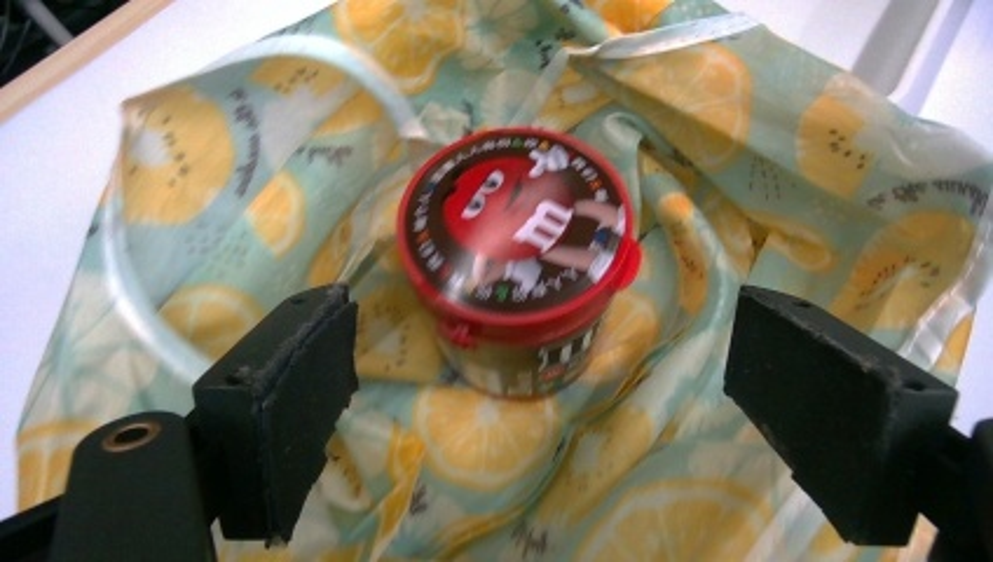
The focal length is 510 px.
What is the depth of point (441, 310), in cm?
12.9
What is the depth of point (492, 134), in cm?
15.0
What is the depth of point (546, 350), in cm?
14.0
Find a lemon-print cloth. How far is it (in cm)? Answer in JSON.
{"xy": [811, 195], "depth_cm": 16.1}
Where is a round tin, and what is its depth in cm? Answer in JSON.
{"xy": [523, 254], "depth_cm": 13.0}
